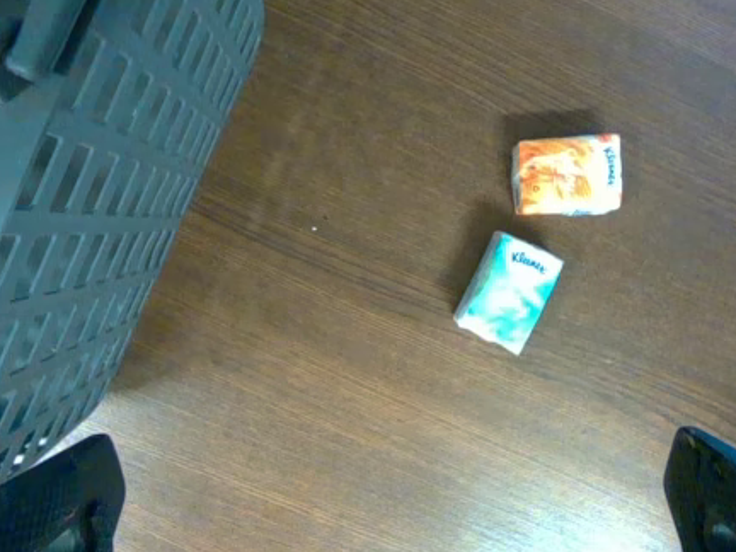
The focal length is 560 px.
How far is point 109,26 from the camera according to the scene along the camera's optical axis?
0.194m

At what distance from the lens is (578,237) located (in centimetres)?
41.5

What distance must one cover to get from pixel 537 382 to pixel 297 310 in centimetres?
19.2

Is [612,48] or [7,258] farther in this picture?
[612,48]

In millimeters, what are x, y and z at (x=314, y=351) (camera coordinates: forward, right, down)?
(425, -40, 57)

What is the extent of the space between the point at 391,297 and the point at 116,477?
0.328 metres

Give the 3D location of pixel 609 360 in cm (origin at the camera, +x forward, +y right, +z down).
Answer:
(41.9, 18.7, 6.5)

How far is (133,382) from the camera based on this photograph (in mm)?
430

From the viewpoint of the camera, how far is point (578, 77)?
16.14 inches

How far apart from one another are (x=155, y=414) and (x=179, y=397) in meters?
0.023

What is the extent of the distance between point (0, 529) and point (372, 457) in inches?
14.75

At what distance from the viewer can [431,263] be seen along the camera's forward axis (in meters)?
0.419

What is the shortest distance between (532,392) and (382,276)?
14.6 cm

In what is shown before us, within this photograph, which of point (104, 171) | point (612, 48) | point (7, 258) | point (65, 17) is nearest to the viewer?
point (65, 17)

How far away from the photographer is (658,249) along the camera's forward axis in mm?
414

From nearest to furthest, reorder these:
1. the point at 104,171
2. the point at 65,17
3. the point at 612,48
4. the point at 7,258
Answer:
the point at 65,17, the point at 7,258, the point at 104,171, the point at 612,48

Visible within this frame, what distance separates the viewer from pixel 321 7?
0.413 meters

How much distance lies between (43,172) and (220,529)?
0.332 meters

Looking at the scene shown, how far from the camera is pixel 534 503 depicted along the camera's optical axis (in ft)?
1.396

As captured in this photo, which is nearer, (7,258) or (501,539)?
(7,258)

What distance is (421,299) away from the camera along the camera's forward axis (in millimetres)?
421

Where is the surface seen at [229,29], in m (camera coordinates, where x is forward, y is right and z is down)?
(0.320, -0.079, -0.142)
